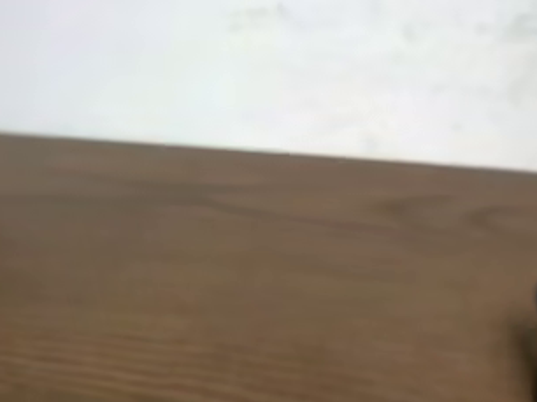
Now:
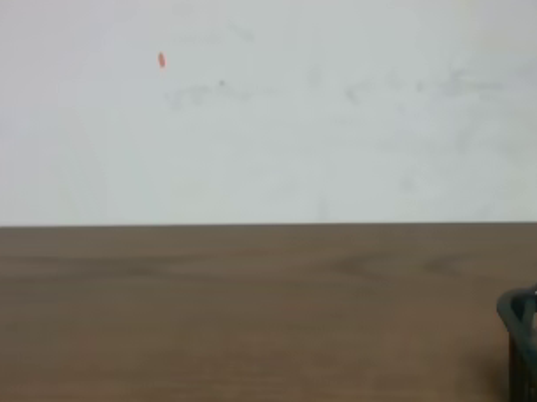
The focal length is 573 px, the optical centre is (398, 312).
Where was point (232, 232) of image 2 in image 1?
[280, 162]
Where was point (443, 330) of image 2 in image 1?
[479, 290]
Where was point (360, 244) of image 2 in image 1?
[405, 187]
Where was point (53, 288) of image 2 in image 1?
[113, 211]
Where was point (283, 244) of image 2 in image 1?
[330, 181]
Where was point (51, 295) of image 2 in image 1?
[111, 219]
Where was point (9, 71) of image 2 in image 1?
out of view
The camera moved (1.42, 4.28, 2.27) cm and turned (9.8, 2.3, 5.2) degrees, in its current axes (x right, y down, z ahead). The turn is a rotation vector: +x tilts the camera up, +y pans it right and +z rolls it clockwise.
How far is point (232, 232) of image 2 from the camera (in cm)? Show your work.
Same point in image 1: (280, 162)
Lens distortion: small
Corrected for the turn = (280, 162) rotated by (-9.8, -2.3, -5.2) degrees = (251, 274)
Disparity in y = 274 - 232 = 42 px
Pixels from centre = 274 - 312 = -38 px
Depth = (focal length * move down - pixels from centre * move ahead) / disparity = (573 * 4.28 - (-38) * 2.27) / 42 = (2452.44 - (-86.26)) / 42 = 2538.7 / 42 = 60.4 cm
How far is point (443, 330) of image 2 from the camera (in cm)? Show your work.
Same point in image 1: (479, 290)
Lens distortion: small
Corrected for the turn = (479, 290) rotated by (-9.8, -2.3, -5.2) degrees = (458, 382)
Disparity in y = 382 - 330 = 52 px
Pixels from centre = 382 - 312 = 70 px
Depth = (focal length * move down - pixels from centre * move ahead) / disparity = (573 * 4.28 - 70 * 2.27) / 52 = (2452.44 - 158.9) / 52 = 2293.54 / 52 = 44.1 cm
